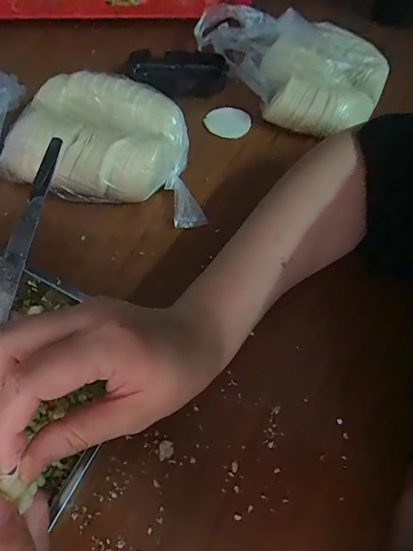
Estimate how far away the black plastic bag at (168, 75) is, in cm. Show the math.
Endpoints: (122, 73), (227, 76)
Physical size: about 12.1 cm
Size in pixels = sqrt((227 - 122)^2 + (76 - 73)^2) = 105 px
Focal length: about 400 px
Distance = focal length * physical size / size in pixels = 400 * 12.1 / 105 = 46.1 cm
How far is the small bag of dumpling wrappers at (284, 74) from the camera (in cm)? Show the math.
Endpoints: (193, 32), (378, 102)
Physical size: about 21.4 cm
Size in pixels = sqrt((378 - 193)^2 + (102 - 32)^2) = 198 px
Distance = focal length * physical size / size in pixels = 400 * 21.4 / 198 = 43.2 cm
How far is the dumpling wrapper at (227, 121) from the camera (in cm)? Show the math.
Endpoints: (203, 123), (251, 123)
Physical size: about 5.1 cm
Size in pixels = 251 - 203 = 48 px
Distance = focal length * physical size / size in pixels = 400 * 5.1 / 48 = 42.5 cm
